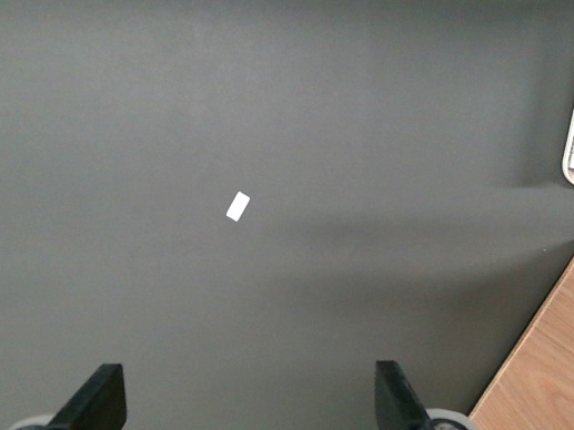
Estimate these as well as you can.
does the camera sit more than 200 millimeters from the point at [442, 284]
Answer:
Yes.
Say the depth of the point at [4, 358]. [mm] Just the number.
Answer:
608
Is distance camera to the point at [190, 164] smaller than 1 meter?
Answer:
Yes.
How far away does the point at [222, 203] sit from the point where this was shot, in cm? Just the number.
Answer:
56
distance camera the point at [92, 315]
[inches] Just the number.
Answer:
23
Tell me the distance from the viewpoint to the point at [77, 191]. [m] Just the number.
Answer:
0.55
